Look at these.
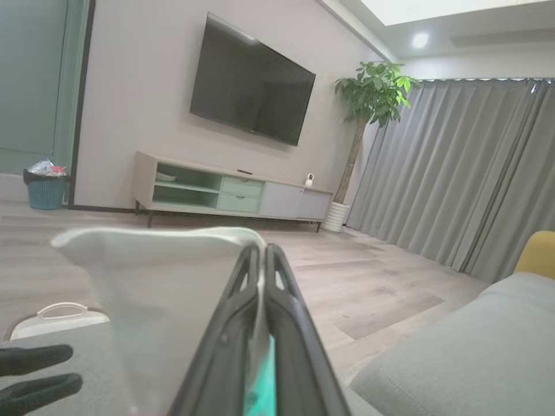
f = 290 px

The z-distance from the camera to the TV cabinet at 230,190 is two hundred thirty-six centimetres.
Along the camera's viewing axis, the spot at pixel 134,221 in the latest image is two hundred nine centimetres out.
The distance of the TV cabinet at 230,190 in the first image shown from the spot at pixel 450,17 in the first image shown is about two hundred seventy centimetres.
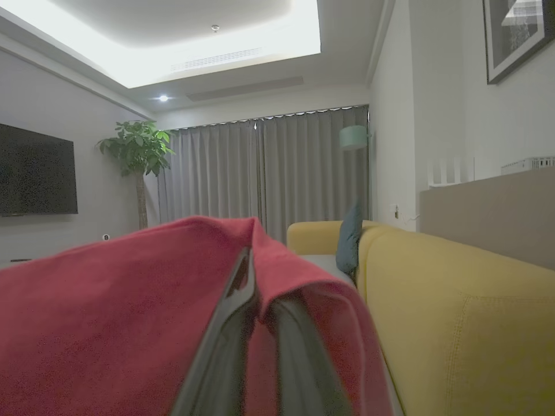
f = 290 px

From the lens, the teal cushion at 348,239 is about one hundred eighty-six centimetres away.
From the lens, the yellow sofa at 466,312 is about fifty centimetres away.
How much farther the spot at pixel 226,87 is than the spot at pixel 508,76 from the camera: two hundred thirty-five centimetres.
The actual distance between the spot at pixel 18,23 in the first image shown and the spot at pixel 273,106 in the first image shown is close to two hundred five centimetres.
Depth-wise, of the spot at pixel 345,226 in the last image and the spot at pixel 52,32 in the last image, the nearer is the spot at pixel 345,226 in the last image.
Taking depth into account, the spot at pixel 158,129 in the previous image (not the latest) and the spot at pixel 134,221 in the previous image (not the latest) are seventy-four centimetres apart.
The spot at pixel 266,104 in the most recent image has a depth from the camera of three hundred ninety-three centimetres.
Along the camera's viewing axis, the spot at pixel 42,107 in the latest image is two hundred fifty-three centimetres out.
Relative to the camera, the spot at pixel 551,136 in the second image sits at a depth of one hundred five centimetres.
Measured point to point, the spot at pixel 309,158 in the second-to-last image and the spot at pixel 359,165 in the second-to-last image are one hundred centimetres apart.
